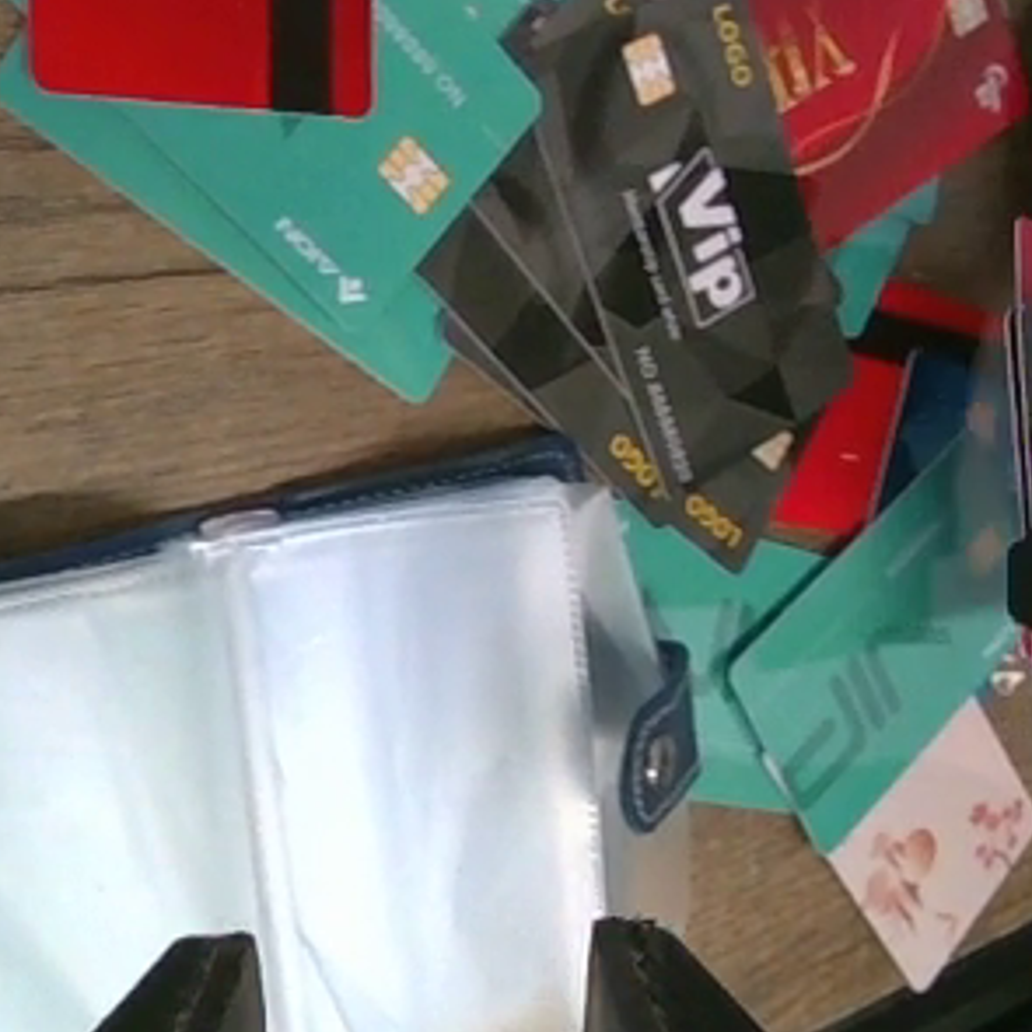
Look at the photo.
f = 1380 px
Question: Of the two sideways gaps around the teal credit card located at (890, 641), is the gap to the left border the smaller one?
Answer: No

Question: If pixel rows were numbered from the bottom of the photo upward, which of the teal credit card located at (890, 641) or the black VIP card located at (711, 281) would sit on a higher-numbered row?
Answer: The black VIP card

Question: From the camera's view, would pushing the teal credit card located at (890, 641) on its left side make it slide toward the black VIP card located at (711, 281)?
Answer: No

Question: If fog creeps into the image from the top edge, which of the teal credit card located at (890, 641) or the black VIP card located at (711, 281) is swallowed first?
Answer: The black VIP card

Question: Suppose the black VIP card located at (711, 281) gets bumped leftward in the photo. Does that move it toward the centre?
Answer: Yes

